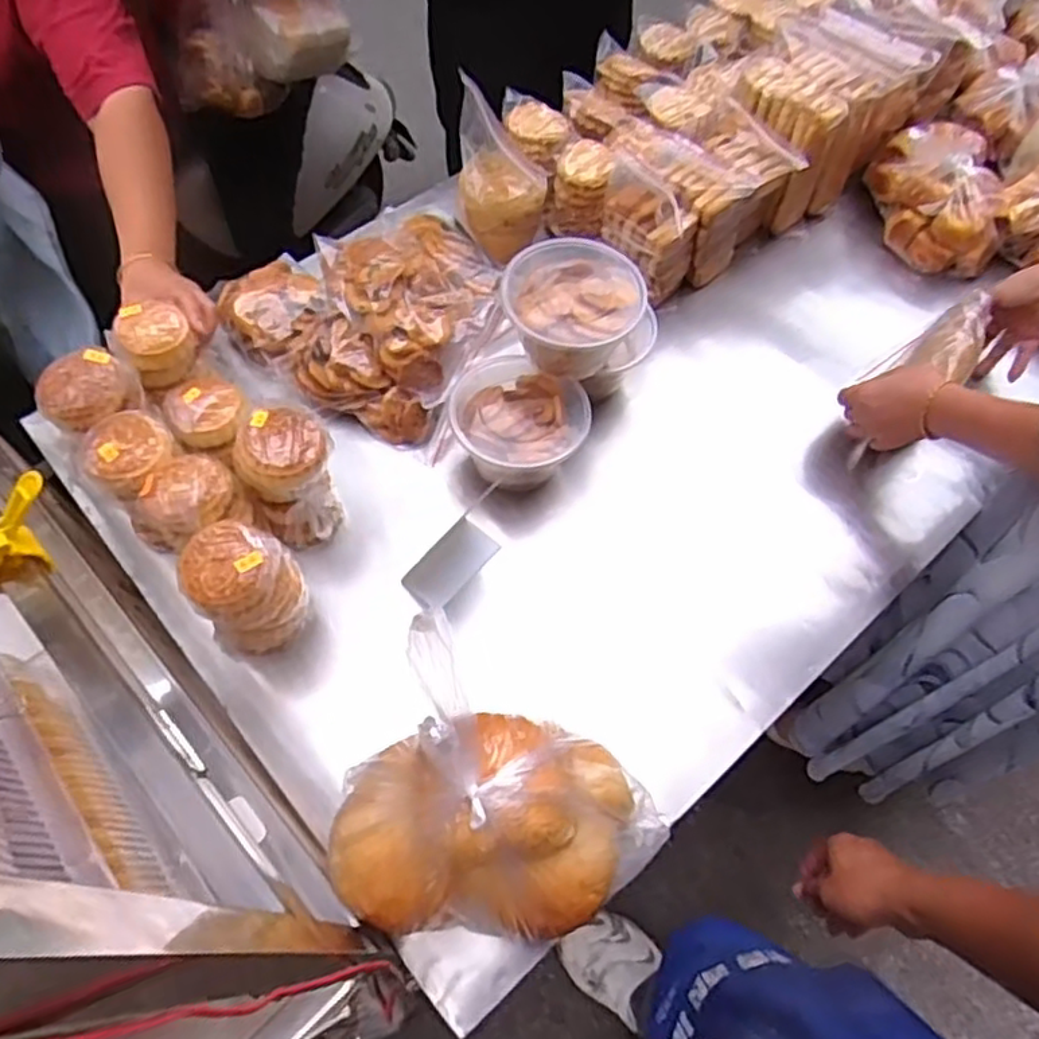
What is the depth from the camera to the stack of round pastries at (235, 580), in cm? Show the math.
Opposite edges: (201, 530), (291, 641)
Physical span across the view ≈ 13.1 cm
Span in pixels = √((291 - 201)² + (641 - 530)²) = 143 px
Focal length ≈ 790 px
Distance from the camera = focal length · physical span / span in pixels = 790 · 13.1 / 143 = 72.4 cm
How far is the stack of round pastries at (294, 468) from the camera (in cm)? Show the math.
Opposite edges: (289, 406), (289, 546)
Physical span across the view ≈ 13.8 cm
Span in pixels = 546 - 406 = 140 px
Distance from the camera = focal length · physical span / span in pixels = 790 · 13.8 / 140 = 77.9 cm
